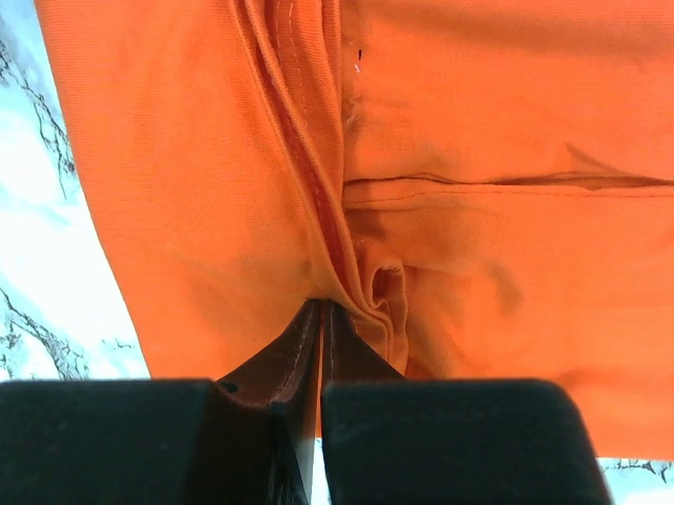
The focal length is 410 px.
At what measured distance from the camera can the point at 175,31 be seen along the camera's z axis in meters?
0.11

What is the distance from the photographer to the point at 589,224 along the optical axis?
0.13m

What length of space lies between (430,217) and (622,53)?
0.222ft

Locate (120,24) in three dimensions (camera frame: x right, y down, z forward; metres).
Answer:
(-0.062, -0.065, 0.115)

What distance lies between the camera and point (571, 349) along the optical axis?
5.64 inches

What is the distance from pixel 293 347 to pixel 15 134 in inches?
4.97

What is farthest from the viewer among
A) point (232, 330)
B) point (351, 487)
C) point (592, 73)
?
point (232, 330)

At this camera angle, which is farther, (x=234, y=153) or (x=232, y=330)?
(x=232, y=330)

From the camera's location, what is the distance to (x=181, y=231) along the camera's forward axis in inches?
5.13

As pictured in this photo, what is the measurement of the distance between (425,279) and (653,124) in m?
0.08

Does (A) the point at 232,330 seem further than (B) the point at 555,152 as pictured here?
Yes

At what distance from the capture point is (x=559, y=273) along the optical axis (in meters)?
0.13

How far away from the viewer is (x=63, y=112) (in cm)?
12.7

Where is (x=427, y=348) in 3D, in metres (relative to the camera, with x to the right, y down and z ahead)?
(0.030, 0.033, 0.144)

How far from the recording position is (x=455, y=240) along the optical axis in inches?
5.02

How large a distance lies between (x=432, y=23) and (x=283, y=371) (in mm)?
99

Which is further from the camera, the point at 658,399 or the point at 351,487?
the point at 658,399

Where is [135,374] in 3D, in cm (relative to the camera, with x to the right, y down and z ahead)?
(-8.8, 5.2, 17.7)

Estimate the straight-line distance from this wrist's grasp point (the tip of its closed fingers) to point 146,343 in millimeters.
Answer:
68

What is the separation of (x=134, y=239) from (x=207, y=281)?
2.7cm

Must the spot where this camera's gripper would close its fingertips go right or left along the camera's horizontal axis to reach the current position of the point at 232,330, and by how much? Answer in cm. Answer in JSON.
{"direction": "left", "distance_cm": 3.2}

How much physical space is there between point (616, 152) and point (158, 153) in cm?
13.5

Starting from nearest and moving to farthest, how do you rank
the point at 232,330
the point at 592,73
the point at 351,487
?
the point at 351,487 < the point at 592,73 < the point at 232,330

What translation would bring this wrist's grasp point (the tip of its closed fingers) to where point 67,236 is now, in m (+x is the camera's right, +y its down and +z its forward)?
(-0.096, -0.027, 0.005)

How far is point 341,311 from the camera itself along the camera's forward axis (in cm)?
13.0

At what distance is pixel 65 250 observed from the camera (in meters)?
0.16

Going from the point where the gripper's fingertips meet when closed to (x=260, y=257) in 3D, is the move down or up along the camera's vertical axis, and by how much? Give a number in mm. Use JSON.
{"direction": "up", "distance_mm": 19}
